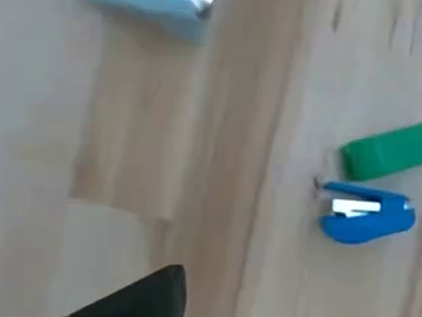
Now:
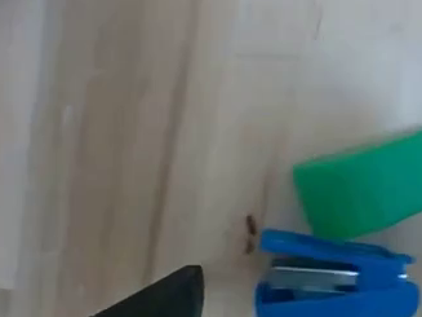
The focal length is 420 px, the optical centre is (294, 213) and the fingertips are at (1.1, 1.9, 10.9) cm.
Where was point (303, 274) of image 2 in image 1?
[350, 203]
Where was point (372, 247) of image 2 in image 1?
[386, 190]
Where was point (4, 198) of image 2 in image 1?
[172, 166]
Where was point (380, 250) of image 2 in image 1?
[391, 190]
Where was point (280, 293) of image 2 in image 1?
[337, 213]
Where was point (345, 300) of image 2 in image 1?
[373, 217]
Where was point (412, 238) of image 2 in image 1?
[408, 187]
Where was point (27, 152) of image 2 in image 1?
[187, 143]
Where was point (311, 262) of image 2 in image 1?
[354, 197]
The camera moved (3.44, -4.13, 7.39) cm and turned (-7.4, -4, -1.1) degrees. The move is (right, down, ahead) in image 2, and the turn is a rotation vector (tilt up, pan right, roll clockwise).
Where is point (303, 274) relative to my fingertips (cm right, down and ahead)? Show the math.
Match in image 1: (350, 203)
Lens distortion: small
Corrected for the turn = (350, 203) rotated by (7.4, 4, 1.1) degrees = (382, 149)
Shift in y = 149 - 274 = -125 px
Pixels from centre = 149 - 213 = -64 px
Depth = (focal length * move down - pixels from centre * move ahead) / shift = (420 * (-4.13) - (-64) * 7.39) / (-125) = (-1734.6 - (-472.96)) / (-125) = -1261.64 / (-125) = 10.1 cm
Right of the camera = (x - centre x) * depth / focal length = (303 - 294) * 10.1 / 420 = 0.2 cm
Down from the camera = (y - centre y) * depth / focal length = (274 - 213) * 10.1 / 420 = 1.5 cm
Offset = (right, down, depth) - fingertips = (0.2, 1.5, 10.1) - (1.1, 1.9, 10.9) = (-0.9, -0.4, -0.8) cm
Between the fingers? yes
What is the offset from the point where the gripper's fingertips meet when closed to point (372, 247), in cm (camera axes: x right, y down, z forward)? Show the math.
Match in image 1: (386, 190)
Lens distortion: small
Corrected for the turn = (386, 190) rotated by (7.4, 4, 1.1) degrees = (420, 136)
Shift in y = 136 - 247 = -111 px
Pixels from centre = 136 - 213 = -77 px
Depth = (focal length * move down - pixels from centre * move ahead) / shift = (420 * (-4.13) - (-77) * 7.39) / (-111) = (-1734.6 - (-569.03)) / (-111) = -1165.57 / (-111) = 10.5 cm
Right of the camera = (x - centre x) * depth / focal length = (372 - 294) * 10.5 / 420 = 1.9 cm
Down from the camera = (y - centre y) * depth / focal length = (247 - 213) * 10.5 / 420 = 0.8 cm
Offset = (right, down, depth) - fingertips = (1.9, 0.8, 10.5) - (1.1, 1.9, 10.9) = (0.8, -1.1, -0.4) cm
Between the fingers? maybe
